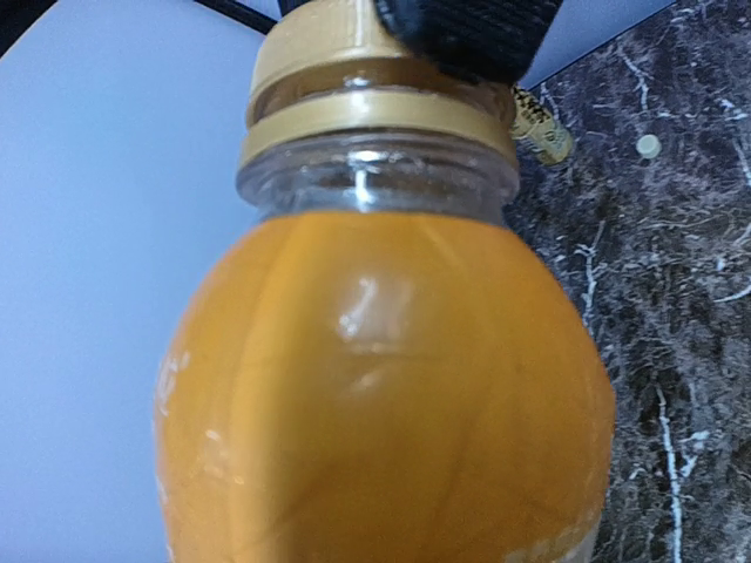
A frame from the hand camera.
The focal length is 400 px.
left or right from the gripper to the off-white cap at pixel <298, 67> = Left.
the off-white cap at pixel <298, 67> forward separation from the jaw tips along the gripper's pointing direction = 1.1 centimetres.
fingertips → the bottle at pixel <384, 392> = 6.1 centimetres.
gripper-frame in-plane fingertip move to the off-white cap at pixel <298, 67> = Left: 1.4 centimetres, then up: 9.6 centimetres.
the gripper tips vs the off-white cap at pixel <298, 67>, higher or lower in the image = Lower.
